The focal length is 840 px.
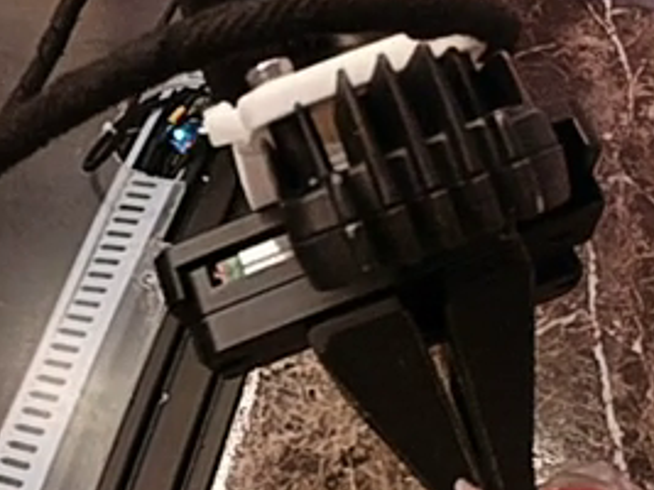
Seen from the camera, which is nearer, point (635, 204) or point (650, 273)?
point (650, 273)

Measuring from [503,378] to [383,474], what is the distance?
273mm

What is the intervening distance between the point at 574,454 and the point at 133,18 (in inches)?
19.21

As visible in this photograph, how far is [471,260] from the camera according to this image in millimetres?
169

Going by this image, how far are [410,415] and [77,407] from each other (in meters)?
0.328

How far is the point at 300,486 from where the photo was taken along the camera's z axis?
0.423 meters

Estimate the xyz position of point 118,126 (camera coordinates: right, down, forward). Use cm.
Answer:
(-14.9, -8.7, 59.1)

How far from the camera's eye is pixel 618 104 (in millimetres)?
608

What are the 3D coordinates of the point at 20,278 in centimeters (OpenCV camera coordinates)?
(-19.4, 1.8, 50.8)

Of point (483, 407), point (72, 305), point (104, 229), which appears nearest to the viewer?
point (483, 407)

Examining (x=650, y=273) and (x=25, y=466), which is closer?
(x=25, y=466)

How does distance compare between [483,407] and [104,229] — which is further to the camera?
[104,229]

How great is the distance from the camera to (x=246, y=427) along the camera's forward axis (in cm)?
44.4

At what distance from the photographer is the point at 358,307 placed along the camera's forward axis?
0.172 m

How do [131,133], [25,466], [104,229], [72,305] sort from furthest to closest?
1. [131,133]
2. [104,229]
3. [72,305]
4. [25,466]

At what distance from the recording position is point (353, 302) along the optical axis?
0.171 metres

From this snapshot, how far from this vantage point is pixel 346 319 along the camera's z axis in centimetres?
17.1

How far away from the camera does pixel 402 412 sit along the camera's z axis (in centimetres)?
17.0

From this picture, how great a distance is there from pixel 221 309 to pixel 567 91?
0.503 m

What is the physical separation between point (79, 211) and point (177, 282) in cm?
38.8

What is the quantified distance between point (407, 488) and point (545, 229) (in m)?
0.257

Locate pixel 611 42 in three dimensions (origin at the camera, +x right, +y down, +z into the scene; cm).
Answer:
(23.1, -17.1, 65.4)

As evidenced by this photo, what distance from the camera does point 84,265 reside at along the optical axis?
513 millimetres
